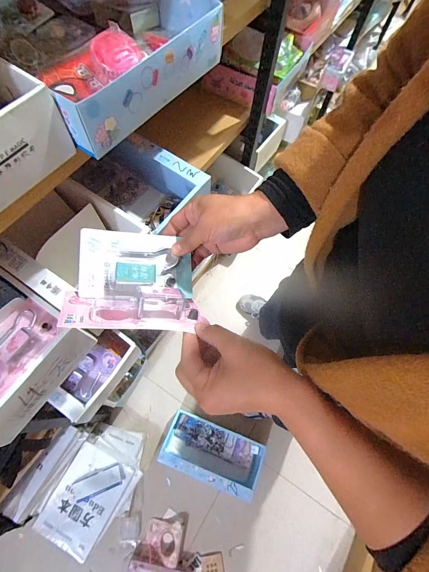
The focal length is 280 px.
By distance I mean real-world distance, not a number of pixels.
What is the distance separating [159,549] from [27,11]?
132.9 centimetres

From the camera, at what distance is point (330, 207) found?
275 millimetres

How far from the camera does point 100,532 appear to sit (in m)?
0.846

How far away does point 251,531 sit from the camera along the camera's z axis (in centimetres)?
94.9

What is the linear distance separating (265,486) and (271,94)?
1225mm

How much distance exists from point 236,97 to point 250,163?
19.2 centimetres

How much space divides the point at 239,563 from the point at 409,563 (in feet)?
3.220

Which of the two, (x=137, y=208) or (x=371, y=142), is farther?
(x=137, y=208)

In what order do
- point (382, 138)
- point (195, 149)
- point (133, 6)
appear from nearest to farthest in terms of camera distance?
point (382, 138) → point (133, 6) → point (195, 149)

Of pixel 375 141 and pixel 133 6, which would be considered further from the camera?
pixel 133 6

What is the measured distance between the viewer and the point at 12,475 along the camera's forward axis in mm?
609

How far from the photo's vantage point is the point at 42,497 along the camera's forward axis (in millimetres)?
822

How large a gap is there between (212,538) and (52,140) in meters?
1.176

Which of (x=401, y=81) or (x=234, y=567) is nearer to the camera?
(x=401, y=81)

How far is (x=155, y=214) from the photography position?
1.946 ft

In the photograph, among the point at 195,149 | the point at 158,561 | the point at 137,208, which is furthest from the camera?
the point at 158,561

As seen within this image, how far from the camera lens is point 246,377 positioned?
0.246m

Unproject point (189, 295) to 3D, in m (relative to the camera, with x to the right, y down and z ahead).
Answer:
(-0.031, 0.011, 0.351)

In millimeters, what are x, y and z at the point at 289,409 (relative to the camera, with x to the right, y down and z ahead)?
(65, 106, 243)

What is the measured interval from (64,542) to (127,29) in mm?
1227

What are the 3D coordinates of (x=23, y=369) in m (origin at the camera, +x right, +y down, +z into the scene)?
(-0.264, 0.116, 0.390)

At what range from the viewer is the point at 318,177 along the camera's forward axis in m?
0.294

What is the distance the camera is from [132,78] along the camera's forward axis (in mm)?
313
